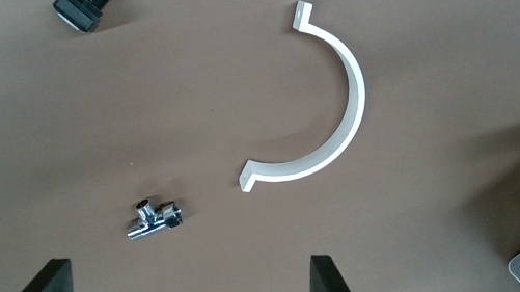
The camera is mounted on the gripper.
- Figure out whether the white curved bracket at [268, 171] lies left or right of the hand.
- I'd say right.
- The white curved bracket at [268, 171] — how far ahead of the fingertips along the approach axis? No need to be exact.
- 10 in along the approach axis.
